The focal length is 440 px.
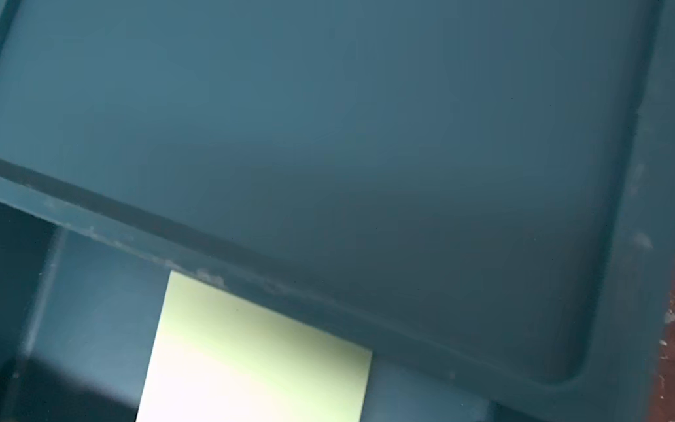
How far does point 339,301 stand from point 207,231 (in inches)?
1.41

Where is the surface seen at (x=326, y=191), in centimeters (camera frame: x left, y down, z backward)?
(0.4, -0.5, -10.8)

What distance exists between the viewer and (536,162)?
0.353ft

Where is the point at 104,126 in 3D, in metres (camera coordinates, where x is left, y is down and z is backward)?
(0.065, -0.022, -0.111)

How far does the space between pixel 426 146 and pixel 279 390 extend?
0.095m

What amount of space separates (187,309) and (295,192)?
0.258 ft

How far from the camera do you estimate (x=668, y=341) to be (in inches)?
12.56

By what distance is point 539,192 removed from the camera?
107 mm

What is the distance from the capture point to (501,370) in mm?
98

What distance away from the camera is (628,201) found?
0.340 feet

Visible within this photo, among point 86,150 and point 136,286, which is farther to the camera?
point 136,286

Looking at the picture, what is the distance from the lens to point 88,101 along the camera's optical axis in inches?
4.42

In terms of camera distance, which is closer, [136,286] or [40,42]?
[40,42]

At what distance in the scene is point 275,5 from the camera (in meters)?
0.116

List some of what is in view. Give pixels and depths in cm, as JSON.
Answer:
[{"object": "drawer", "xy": [301, 46], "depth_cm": 11.4}]

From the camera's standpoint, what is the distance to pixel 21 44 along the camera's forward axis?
0.115m

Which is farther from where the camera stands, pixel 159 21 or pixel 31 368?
pixel 31 368

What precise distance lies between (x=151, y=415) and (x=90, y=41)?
124 mm
